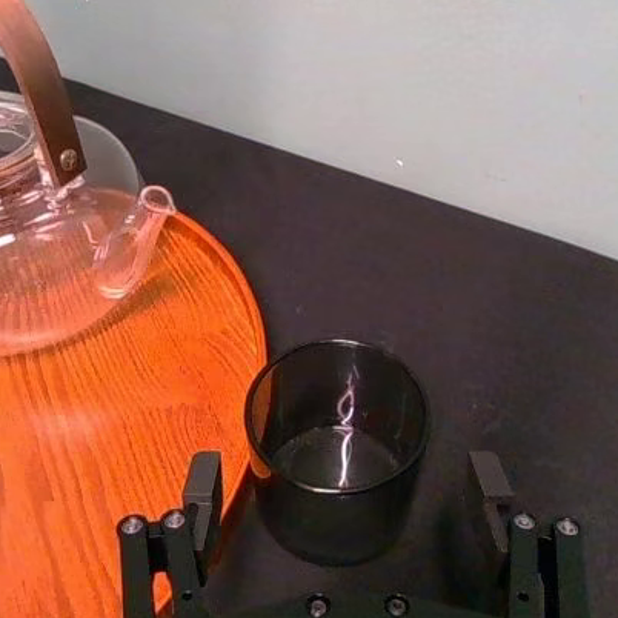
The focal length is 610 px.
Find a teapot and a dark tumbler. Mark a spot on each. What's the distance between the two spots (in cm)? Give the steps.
Teapot: pixel (3, 222), depth ≈ 26.6 cm
Dark tumbler: pixel (335, 411), depth ≈ 26.7 cm
Gap across the image ≈ 16.9 cm
Depth gap = 26.7 - 26.6 = 0.1 cm
Straight-line distance = sqrt(gap across the image^2 + depth gap^2) = sqrt(16.9^2 + 0.1^2) = 16.9 cm
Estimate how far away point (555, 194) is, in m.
0.367
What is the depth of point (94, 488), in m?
0.251
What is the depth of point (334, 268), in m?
0.358
